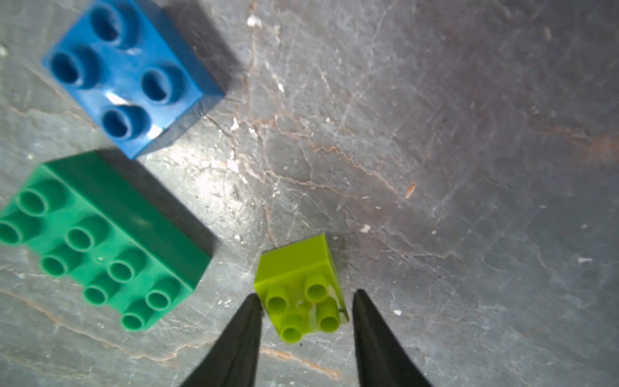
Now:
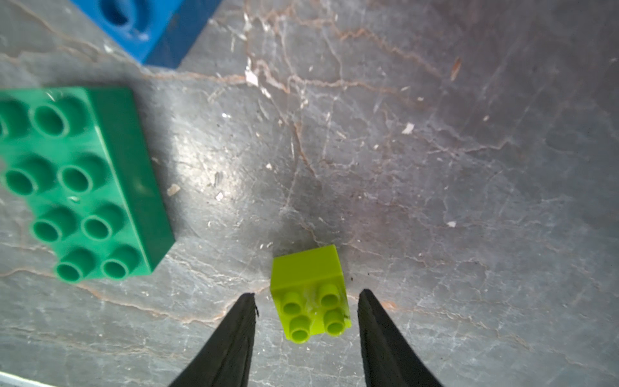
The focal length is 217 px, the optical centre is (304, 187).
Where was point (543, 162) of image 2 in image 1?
[481, 275]
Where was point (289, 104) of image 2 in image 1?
[262, 191]
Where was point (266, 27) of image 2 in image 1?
[251, 130]
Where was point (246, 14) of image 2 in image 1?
[235, 117]
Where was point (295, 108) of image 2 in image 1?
[267, 195]
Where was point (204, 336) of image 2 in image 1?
[150, 372]
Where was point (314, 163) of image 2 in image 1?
[279, 241]
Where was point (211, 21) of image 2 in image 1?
[204, 117]
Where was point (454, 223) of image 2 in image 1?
[399, 312]
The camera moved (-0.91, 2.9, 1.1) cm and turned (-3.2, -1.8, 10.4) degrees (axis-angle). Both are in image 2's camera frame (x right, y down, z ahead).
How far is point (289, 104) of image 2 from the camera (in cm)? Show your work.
In image 1: (262, 191)
Lens distortion: small
Corrected for the turn = (262, 191) rotated by (3.2, 1.8, -10.4) degrees = (269, 186)
Shift in y = 186 - 104 = 82 px
Pixels from centre = 186 - 187 = -1 px
Depth = (focal length × move down - pixels from centre × move ahead) / shift = (217 × 2.9 - (-1) × 1.1) / 82 = (629.3 - (-1.1)) / 82 = 630.4 / 82 = 7.7 cm
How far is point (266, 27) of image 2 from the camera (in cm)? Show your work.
In image 1: (251, 130)
Lens distortion: small, but non-square pixels can throw off triangulation
Depth by eye ≈ 7.4 cm
